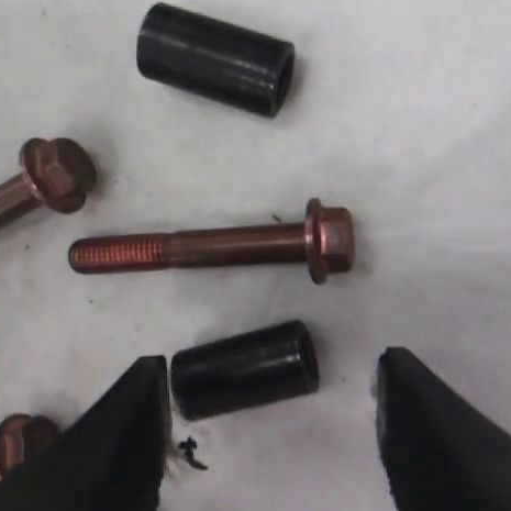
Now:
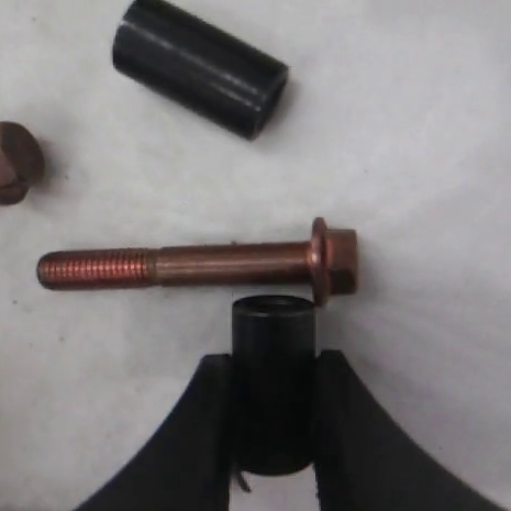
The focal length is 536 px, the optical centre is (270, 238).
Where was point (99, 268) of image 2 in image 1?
moved
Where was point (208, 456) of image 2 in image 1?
on the gripper
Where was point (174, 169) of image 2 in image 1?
[212, 159]
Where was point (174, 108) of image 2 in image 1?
[203, 101]
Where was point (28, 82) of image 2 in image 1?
[70, 100]
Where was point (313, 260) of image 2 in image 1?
moved
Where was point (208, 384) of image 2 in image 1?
on the gripper
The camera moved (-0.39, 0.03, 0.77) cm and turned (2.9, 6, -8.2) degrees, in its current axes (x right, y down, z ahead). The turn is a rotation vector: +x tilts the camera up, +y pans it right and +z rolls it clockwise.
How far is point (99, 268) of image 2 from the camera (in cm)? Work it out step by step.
In image 1: it moved, so can't triangulate
Estimated depth ≈ 13.9 cm
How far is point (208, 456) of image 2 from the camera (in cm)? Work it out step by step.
In image 1: it moves with the camera, so can't triangulate
Estimated depth ≈ 7.8 cm
